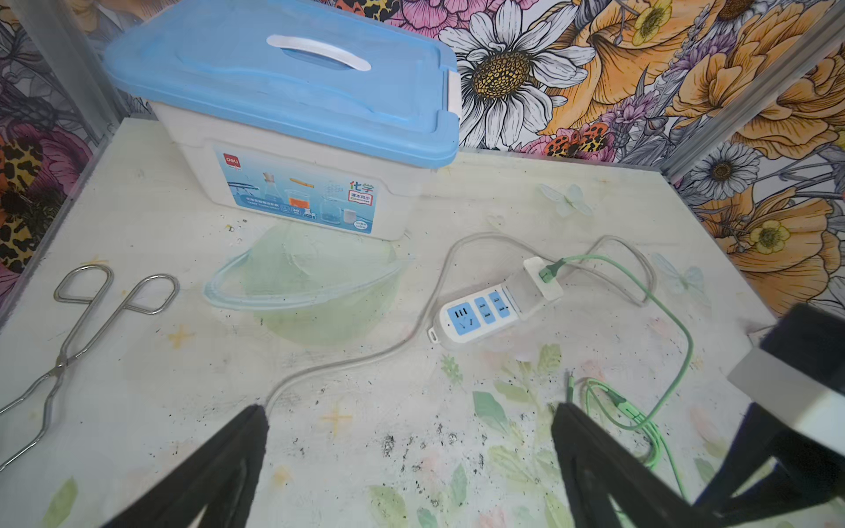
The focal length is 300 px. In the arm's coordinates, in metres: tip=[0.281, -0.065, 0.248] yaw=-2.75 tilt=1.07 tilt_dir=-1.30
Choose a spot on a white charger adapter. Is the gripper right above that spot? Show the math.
White charger adapter: pixel (471, 317)
Going straight down, the gripper lands at: (359, 452)
Offset right in the picture ~ 0.125 m
Offset up in the picture ~ 0.135 m
Picture right, in the arm's axes = (cos(yaw), sin(yaw)) = (cos(-2.75), sin(-2.75)) = (-0.924, -0.382)
Picture up, in the arm's axes = (-sin(yaw), cos(yaw)) = (0.382, -0.924)
Move = offset right * picture right + offset up * picture up = 0.125 * (-0.924, -0.382) + 0.135 * (0.382, -0.924) = (-0.064, -0.172) m
Goal = tip + move = (0.281, -0.065) + (-0.064, -0.172) = (0.217, -0.237) m
Length of the move = sqrt((-0.064)**2 + (-0.172)**2) = 0.184 m
Lined up (within 0.02 m)? 0.184 >= 0.02, so no
